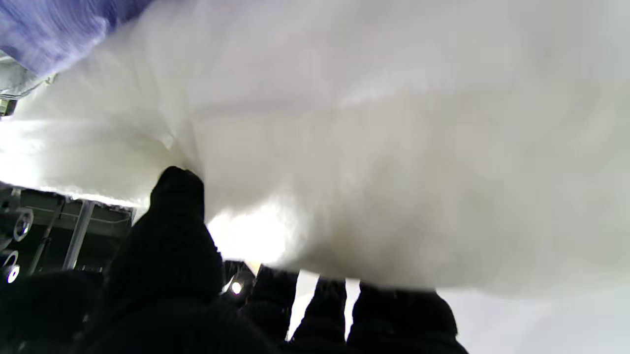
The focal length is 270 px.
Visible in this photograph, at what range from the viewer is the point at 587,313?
327mm

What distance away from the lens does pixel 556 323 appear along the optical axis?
0.343m

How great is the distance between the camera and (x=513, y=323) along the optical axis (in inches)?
14.68

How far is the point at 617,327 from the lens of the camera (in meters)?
0.304

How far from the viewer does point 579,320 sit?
0.329 m

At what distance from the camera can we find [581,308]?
1.088 ft
